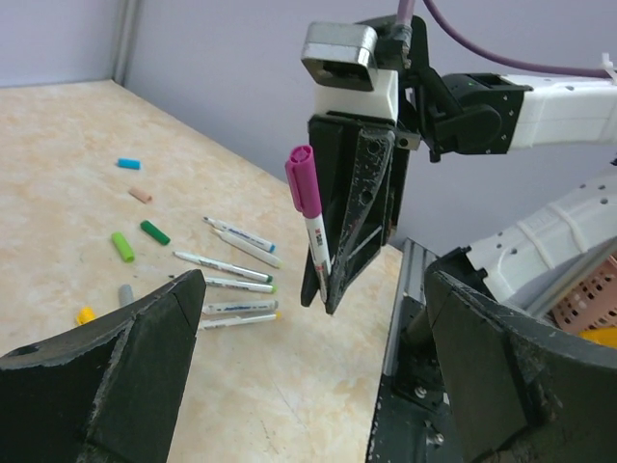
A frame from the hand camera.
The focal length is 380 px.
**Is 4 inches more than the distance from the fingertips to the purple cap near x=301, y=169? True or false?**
True.

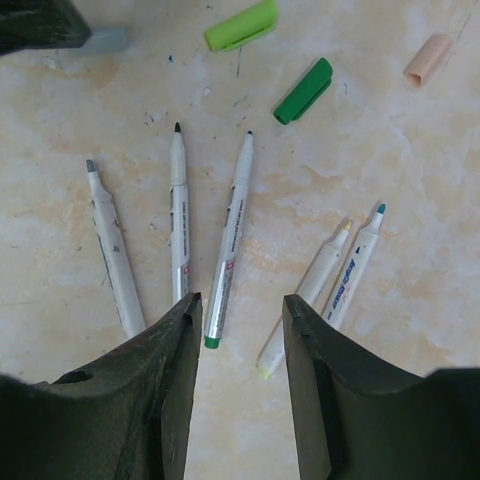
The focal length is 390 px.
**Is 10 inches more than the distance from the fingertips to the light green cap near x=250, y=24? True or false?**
True.

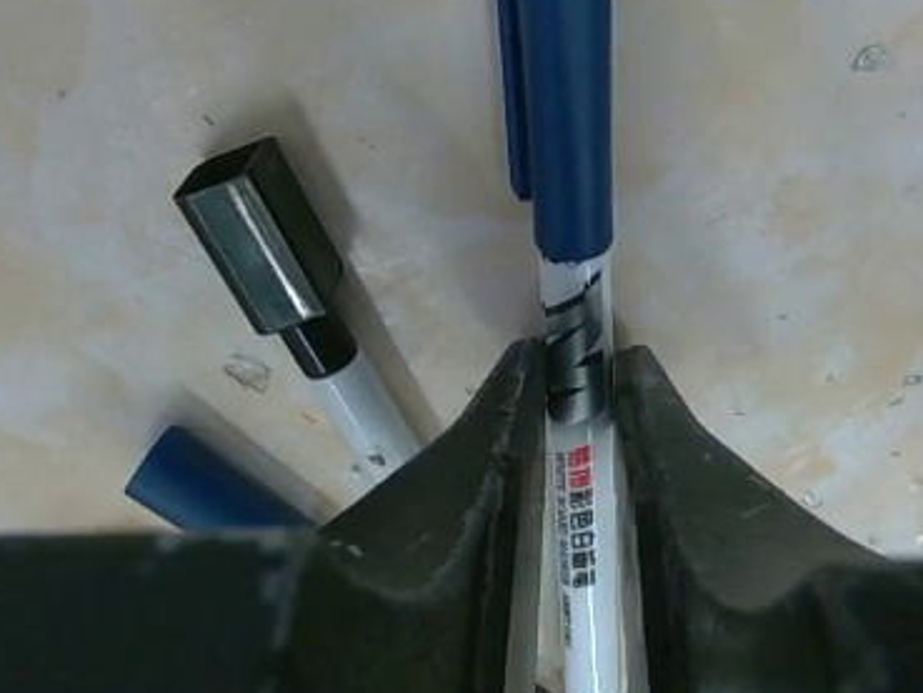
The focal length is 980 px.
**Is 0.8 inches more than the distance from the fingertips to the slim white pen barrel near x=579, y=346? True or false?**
True.

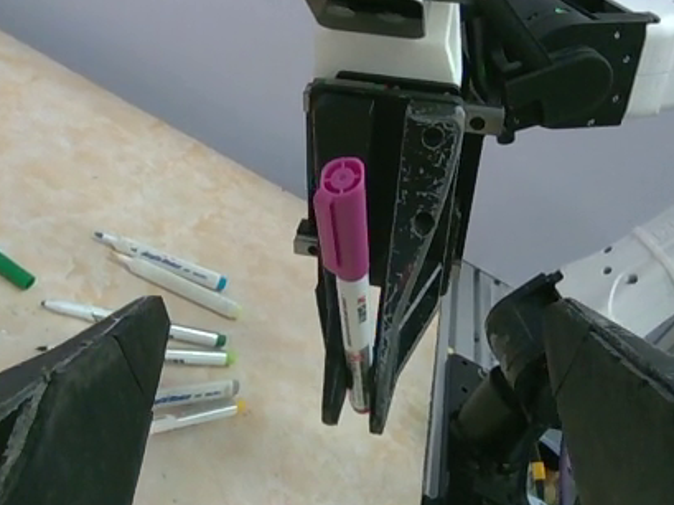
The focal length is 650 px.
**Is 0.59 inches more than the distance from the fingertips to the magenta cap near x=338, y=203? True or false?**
False.

